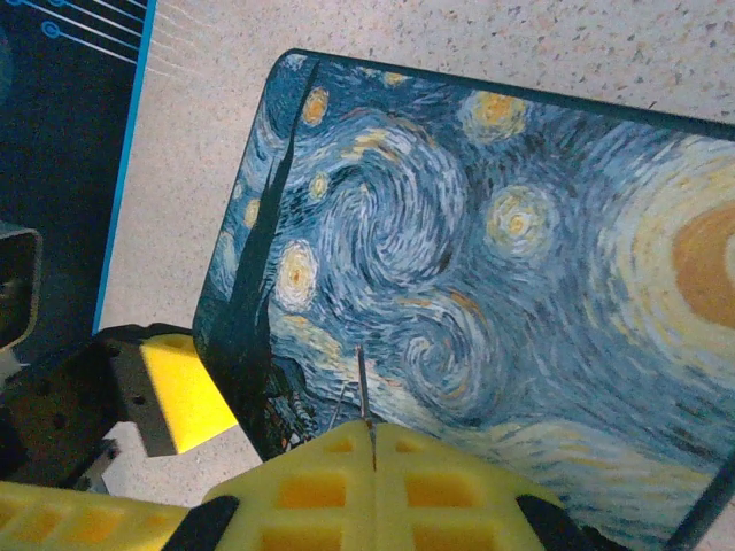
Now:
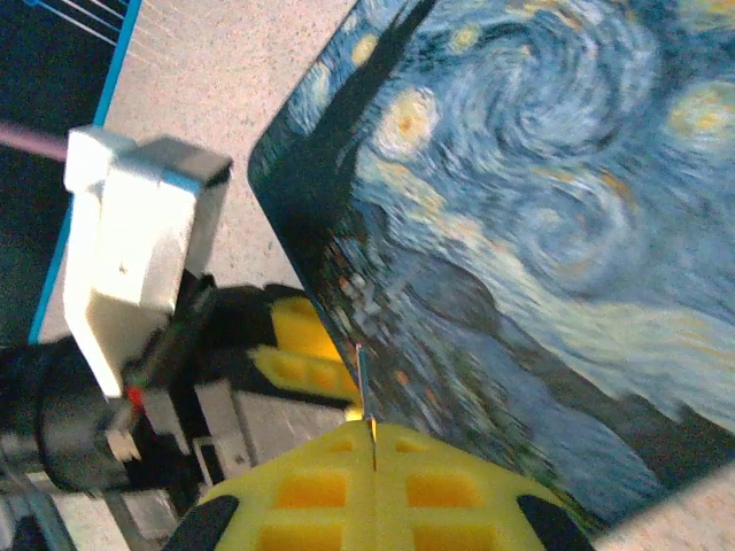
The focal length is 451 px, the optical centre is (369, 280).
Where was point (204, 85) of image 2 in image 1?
[214, 105]
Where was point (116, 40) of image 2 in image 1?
[136, 58]
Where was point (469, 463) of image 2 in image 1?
on the gripper
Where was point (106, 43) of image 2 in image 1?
[127, 62]
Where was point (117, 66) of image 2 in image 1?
[139, 84]
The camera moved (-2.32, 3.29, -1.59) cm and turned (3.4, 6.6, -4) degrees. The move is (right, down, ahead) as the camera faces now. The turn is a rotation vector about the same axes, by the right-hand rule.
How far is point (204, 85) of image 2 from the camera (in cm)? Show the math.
Match in image 1: (214, 105)
Lens distortion: small
With the camera's turn undone = (214, 105) rotated by (-3.4, -6.6, 4) degrees = (170, 116)
Disparity in x = 170 - 204 = -34 px
Pixels from centre = 170 - 369 = -199 px
Depth = (focal length * move right - pixels from centre * move ahead) / disparity = (451 * (-2.32) - (-199) * (-1.59)) / (-34) = (-1046.32 - 316.41) / (-34) = -1362.73 / (-34) = 40.1 cm
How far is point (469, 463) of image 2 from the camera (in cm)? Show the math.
Match in image 1: it moves with the camera, so can't triangulate
Depth by eye ≈ 7.3 cm
